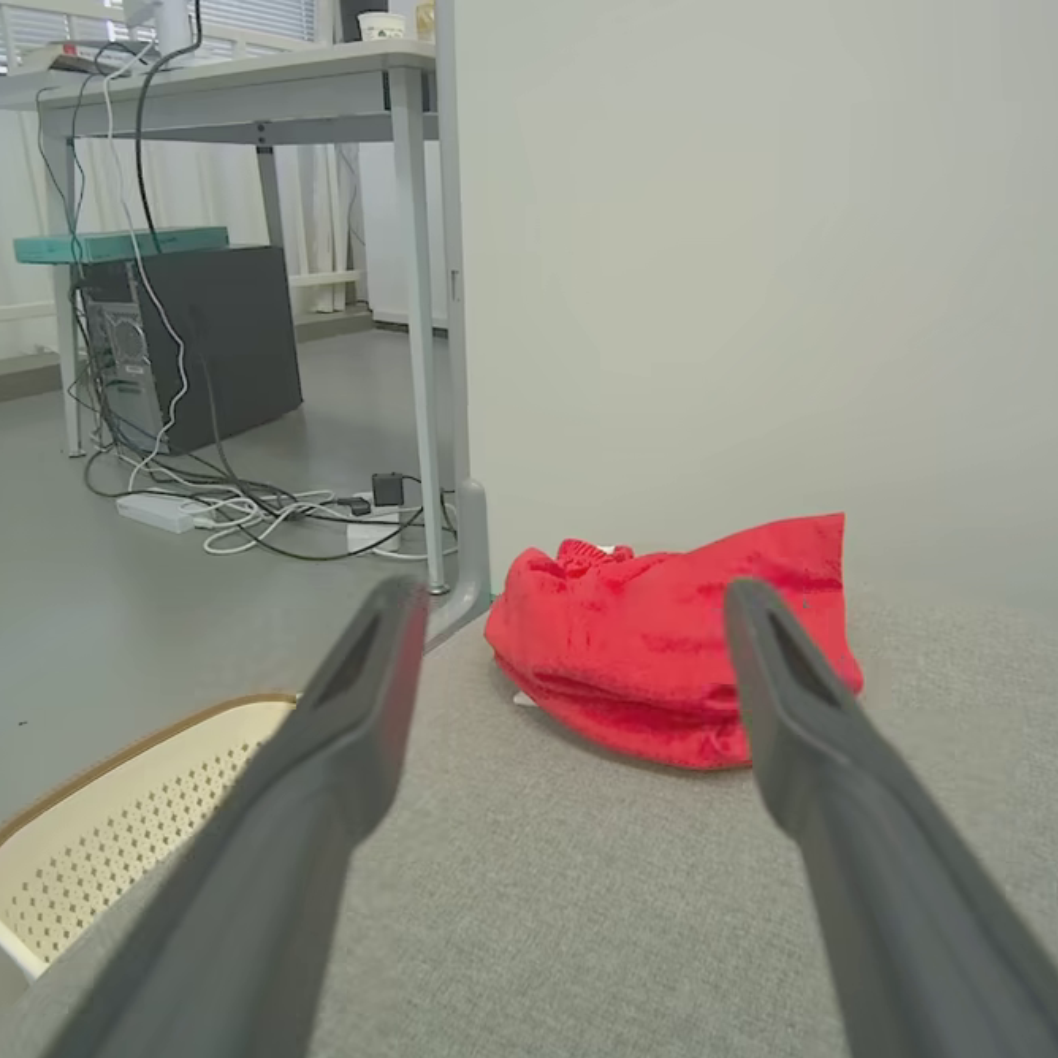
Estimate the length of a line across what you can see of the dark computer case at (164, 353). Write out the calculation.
Real span: about 48.1 cm
Edges: (93, 363), (293, 337)
Apparent span = sqrt((293 - 93)^2 + (363 - 337)^2) = 202 px
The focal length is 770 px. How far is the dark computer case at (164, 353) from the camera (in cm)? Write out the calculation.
Distance = focal length * real span / apparent span = 770 * 48.1 / 202 = 183.4 cm
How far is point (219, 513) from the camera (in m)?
1.537
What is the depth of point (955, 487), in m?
0.743
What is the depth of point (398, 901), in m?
0.274
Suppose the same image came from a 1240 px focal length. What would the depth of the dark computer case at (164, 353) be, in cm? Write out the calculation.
Distance = focal length * real span / apparent span = 1240 * 48.1 / 202 = 295.3 cm
